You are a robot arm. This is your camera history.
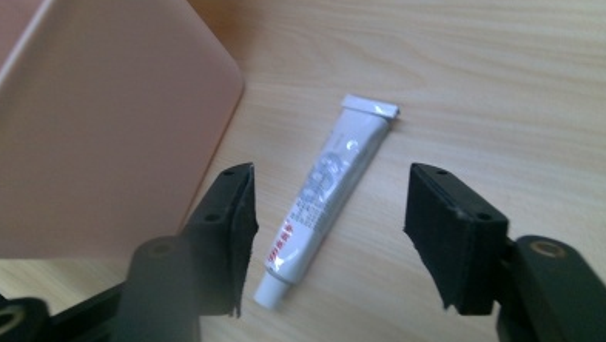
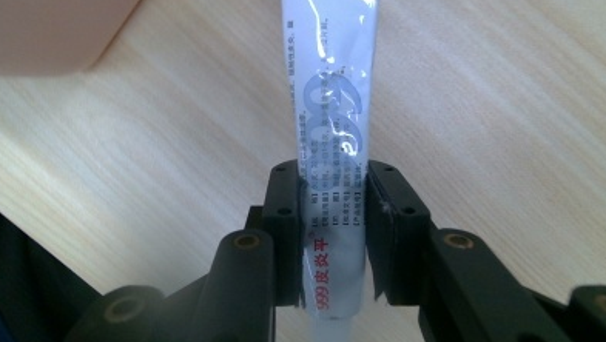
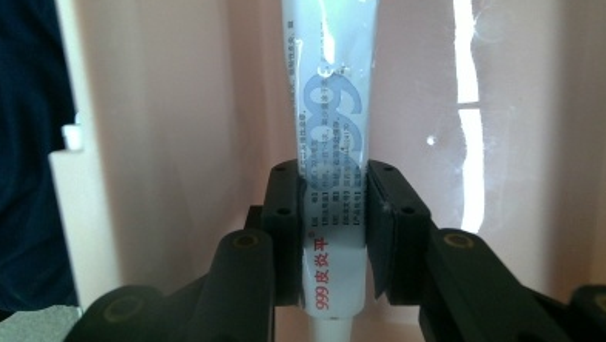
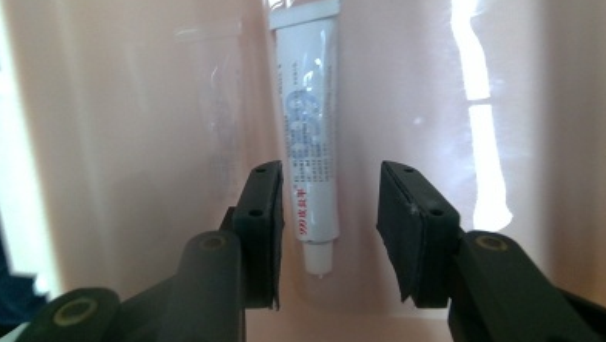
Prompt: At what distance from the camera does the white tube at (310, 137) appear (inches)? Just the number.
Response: 6.1

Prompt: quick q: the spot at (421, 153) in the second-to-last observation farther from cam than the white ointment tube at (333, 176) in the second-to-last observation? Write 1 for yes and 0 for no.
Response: 1

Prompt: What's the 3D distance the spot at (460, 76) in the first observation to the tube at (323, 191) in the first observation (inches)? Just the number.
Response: 4.1

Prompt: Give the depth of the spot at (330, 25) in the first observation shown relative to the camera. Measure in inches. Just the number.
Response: 9.1

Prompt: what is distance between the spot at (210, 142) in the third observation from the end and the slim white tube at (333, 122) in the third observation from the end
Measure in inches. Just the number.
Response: 2.9

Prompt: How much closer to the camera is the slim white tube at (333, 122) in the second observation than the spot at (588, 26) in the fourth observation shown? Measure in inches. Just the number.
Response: 1.9

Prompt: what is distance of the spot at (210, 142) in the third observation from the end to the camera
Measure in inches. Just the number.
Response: 5.7

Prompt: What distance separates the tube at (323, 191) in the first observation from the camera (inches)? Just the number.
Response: 7.2

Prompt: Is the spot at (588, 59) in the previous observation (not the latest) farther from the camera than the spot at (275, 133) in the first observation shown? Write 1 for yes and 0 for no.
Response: 0

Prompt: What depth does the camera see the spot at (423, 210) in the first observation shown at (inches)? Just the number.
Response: 3.5

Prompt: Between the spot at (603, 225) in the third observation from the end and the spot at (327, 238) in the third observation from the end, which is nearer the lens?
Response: spot at (327, 238) in the third observation from the end

